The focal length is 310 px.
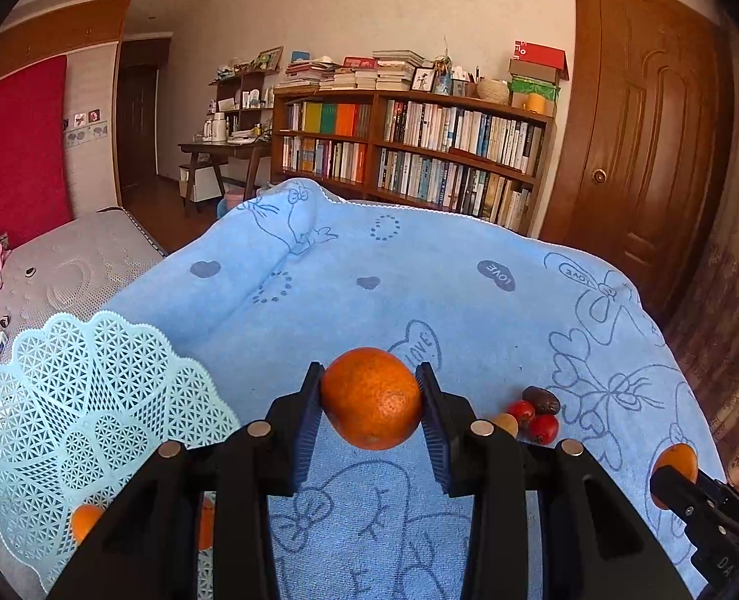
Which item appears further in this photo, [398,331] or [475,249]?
[475,249]

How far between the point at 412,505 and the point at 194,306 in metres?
0.26

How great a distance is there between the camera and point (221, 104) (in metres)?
2.10

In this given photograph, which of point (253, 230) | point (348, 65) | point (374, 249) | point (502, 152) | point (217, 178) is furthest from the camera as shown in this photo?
point (217, 178)

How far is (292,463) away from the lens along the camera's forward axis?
6.6 cm

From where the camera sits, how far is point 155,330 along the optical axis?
6.64 inches

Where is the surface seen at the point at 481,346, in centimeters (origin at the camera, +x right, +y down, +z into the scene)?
(12.6, 5.3, 32.5)

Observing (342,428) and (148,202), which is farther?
(148,202)

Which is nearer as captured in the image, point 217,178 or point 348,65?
point 348,65

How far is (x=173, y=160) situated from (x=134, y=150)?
1.18 metres

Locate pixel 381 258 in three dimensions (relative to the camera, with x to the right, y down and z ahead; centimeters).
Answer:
(1.9, -6.3, 45.4)

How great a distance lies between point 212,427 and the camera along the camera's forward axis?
0.17 meters

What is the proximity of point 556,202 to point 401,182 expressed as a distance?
76.2cm

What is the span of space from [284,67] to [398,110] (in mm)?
1234

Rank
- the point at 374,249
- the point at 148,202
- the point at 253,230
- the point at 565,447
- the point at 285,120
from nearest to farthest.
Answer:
the point at 565,447, the point at 253,230, the point at 374,249, the point at 285,120, the point at 148,202

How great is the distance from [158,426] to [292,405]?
172mm

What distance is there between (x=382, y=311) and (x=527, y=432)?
206 millimetres

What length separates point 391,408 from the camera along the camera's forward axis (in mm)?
96

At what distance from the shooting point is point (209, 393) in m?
0.17

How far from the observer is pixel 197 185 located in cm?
250.9

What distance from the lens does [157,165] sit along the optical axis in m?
4.01

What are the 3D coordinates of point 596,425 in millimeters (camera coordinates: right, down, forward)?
(239, 134, 236)

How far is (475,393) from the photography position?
0.27m
